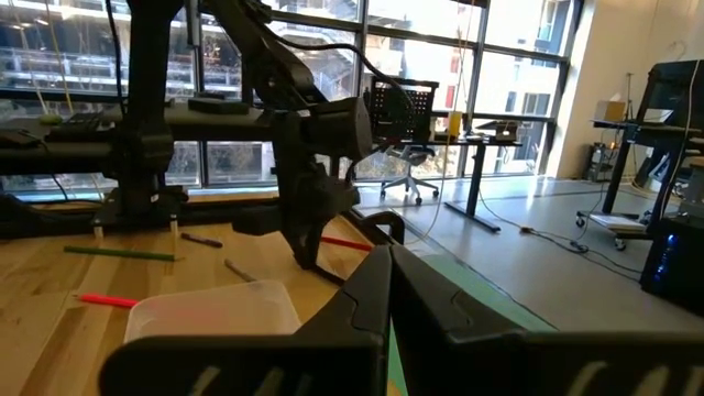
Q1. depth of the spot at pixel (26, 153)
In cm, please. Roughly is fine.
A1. 78 cm or so.

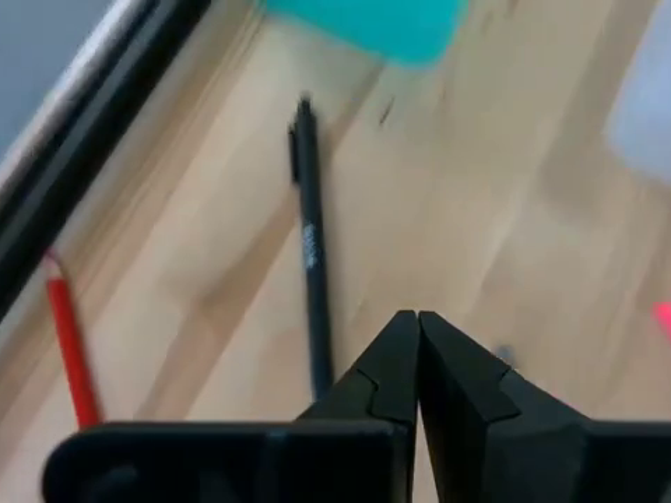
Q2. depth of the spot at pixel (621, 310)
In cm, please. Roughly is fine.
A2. 19 cm or so.

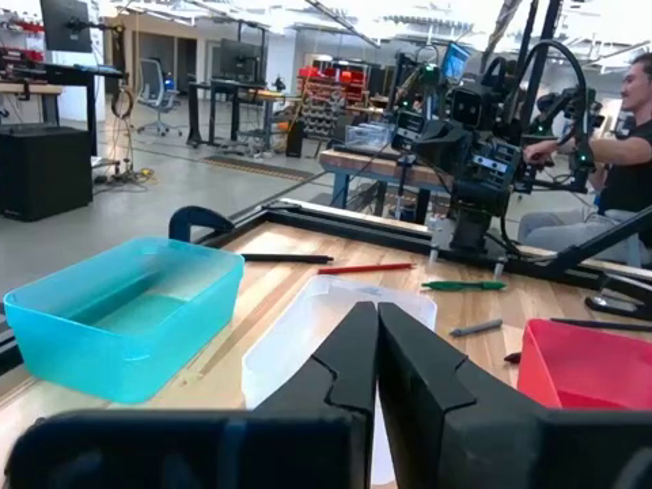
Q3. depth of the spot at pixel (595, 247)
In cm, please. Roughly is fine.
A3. 69 cm or so.

